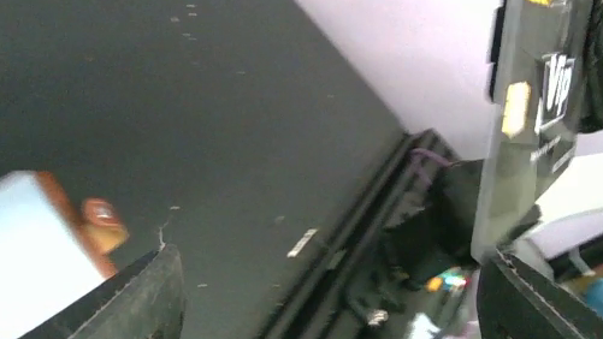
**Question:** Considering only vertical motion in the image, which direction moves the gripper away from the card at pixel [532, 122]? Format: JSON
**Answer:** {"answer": "down"}

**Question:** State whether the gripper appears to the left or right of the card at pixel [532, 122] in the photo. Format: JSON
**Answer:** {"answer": "left"}

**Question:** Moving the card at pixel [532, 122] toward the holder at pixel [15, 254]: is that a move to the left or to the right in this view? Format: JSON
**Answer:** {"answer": "left"}

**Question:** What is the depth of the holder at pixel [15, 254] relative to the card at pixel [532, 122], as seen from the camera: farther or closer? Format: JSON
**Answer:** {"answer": "farther"}

